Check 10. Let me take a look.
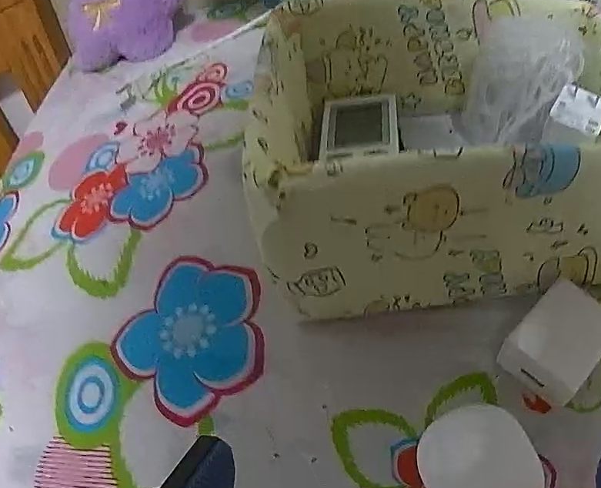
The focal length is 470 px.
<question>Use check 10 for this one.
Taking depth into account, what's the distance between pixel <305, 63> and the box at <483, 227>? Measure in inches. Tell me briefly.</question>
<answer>Roughly 6.4 inches in a straight line.</answer>
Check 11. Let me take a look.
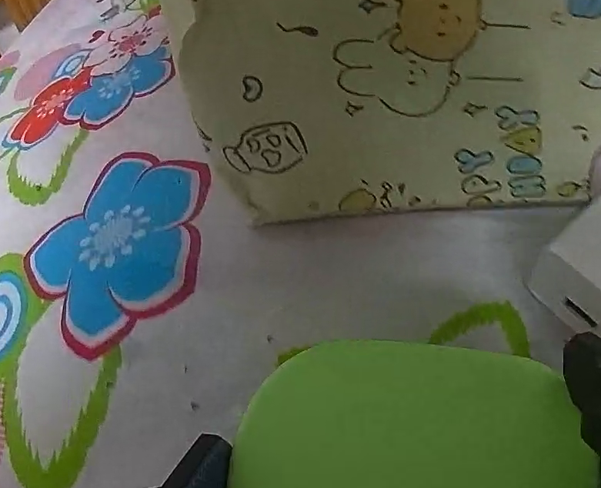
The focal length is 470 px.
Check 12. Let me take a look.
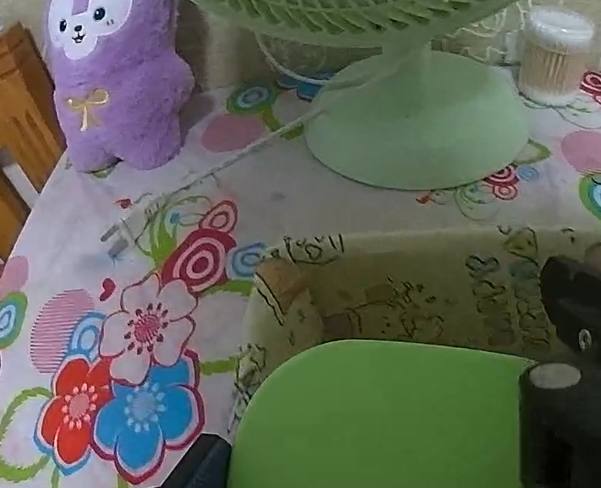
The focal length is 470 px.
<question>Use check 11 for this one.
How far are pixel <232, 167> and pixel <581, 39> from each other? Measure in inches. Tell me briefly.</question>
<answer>Looks like 4.0 inches.</answer>
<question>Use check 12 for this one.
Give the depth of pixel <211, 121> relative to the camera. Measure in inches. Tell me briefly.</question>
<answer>That's 16.4 inches.</answer>
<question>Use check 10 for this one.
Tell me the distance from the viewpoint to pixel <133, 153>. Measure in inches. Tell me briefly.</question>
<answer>That's 13.8 inches.</answer>
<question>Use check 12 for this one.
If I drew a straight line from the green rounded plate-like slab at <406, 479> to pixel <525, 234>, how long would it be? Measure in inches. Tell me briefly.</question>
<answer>Estimated: 3.7 inches.</answer>
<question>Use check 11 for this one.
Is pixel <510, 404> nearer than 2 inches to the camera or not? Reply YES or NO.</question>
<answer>NO.</answer>
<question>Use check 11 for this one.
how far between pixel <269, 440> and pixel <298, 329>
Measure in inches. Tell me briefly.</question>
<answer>1.6 inches</answer>
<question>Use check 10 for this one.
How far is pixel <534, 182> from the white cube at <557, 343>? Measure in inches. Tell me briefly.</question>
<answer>That's roughly 3.0 inches.</answer>
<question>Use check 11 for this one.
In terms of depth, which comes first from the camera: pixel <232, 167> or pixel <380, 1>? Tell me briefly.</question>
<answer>Pixel <380, 1>, I think.</answer>
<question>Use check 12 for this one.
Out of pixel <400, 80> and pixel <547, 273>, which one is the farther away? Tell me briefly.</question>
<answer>I'd go with pixel <400, 80>.</answer>
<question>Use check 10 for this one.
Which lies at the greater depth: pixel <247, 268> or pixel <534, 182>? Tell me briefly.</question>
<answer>Pixel <247, 268> lies farther out.</answer>
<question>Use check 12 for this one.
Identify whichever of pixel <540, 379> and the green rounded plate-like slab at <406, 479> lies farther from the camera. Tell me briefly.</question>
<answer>Farther: the green rounded plate-like slab at <406, 479></answer>
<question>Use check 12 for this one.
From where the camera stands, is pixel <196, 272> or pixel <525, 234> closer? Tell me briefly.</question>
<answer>It looks like pixel <525, 234> is nearer.</answer>
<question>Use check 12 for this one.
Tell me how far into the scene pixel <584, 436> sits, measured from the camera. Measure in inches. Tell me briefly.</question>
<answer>It's about 1.8 inches away.</answer>
